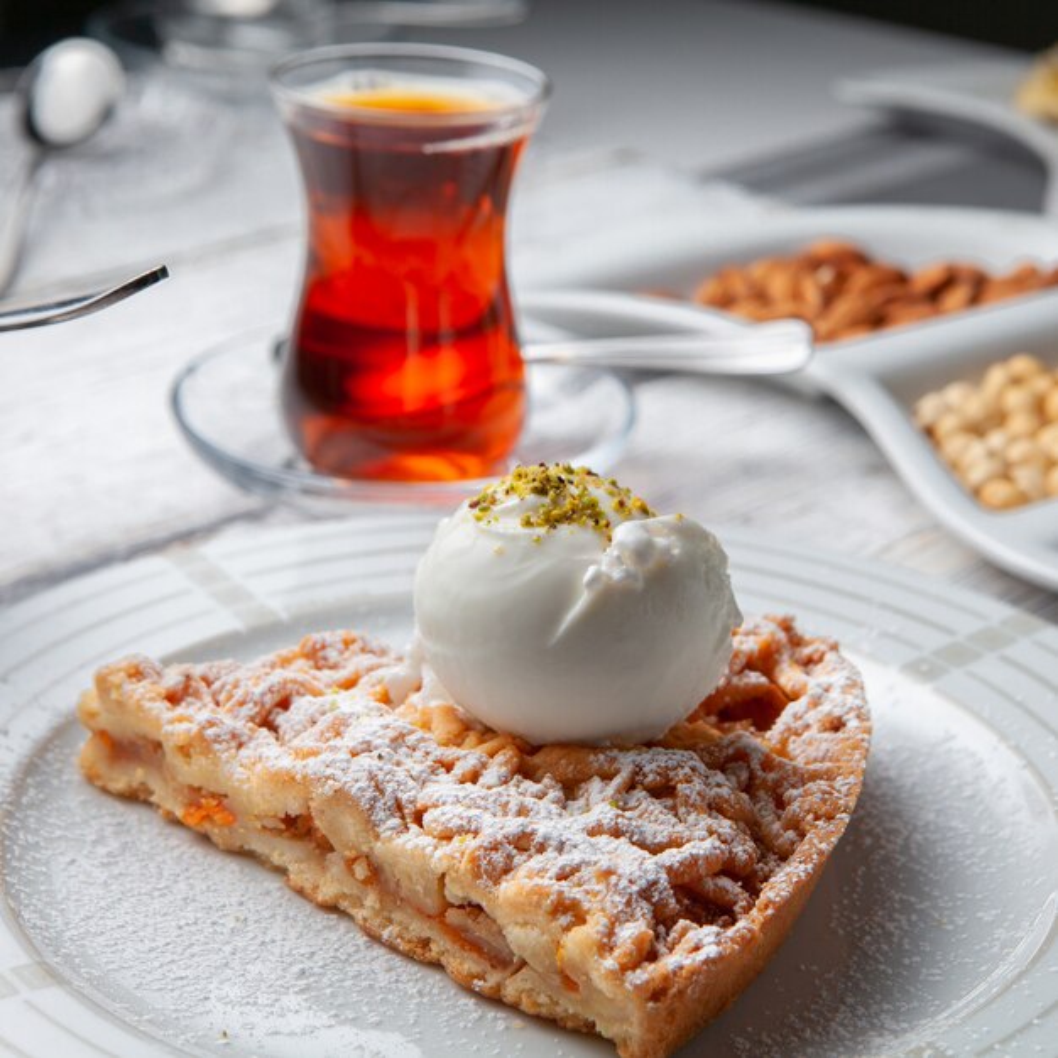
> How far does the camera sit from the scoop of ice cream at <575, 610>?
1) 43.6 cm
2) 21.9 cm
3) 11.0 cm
1
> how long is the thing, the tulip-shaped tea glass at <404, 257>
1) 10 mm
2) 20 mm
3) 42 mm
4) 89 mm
4
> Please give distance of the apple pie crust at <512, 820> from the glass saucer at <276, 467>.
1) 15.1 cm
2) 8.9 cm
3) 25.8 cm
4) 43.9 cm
1
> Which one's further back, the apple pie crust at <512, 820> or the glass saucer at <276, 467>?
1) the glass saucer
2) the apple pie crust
1
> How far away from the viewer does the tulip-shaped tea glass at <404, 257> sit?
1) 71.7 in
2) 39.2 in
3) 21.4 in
3
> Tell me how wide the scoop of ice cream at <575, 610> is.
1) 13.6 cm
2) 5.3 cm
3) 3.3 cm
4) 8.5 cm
2
